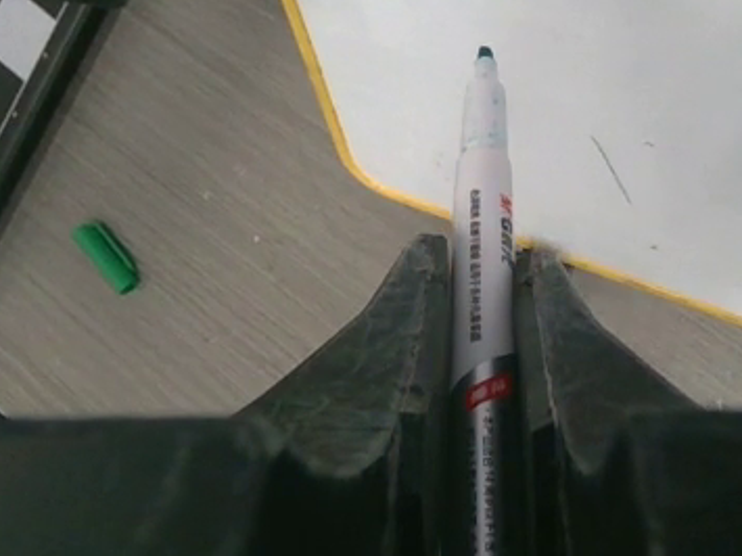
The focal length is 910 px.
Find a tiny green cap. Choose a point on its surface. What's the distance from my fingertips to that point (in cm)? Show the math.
Where the fingertips would meet: pixel (487, 265), depth ≈ 14.9 cm
Tiny green cap: pixel (105, 256), depth ≈ 45.2 cm
Forward = object depth - fingertip depth = 45.2 - 14.9 = 30.3 cm
Right of the fingertips ≈ -19.8 cm
Down from the fingertips ≈ 3.3 cm
Straight-line distance = √(forward² + right² + down²) = √(30.3² + (-19.8)² + 3.3²) = 36.3 cm
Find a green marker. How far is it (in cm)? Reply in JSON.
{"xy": [485, 187], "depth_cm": 14.8}
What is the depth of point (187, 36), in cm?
44.4
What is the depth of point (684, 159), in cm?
28.7
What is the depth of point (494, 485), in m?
0.102
